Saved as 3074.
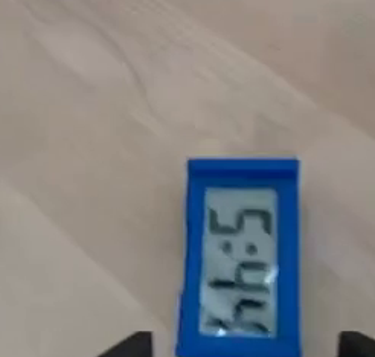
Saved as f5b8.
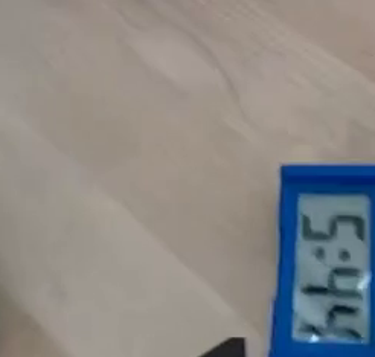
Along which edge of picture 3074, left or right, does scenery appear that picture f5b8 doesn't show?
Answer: Right
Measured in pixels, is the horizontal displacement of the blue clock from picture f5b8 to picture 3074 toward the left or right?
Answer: Left
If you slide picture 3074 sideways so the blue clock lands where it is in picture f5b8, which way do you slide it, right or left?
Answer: Right
